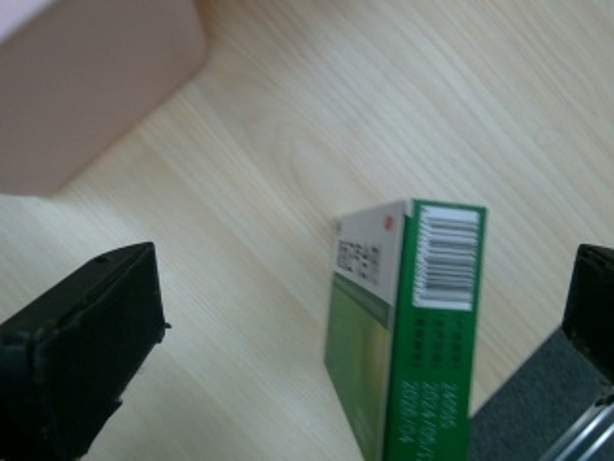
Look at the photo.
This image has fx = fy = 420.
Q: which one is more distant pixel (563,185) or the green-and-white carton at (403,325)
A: pixel (563,185)
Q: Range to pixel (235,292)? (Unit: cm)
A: about 27 cm
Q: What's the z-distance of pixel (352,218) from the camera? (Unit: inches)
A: about 8 in
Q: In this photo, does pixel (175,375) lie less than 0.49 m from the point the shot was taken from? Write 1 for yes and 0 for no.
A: 1
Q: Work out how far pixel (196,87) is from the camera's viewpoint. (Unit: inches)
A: about 10 in
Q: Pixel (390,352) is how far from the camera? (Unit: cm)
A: about 13 cm
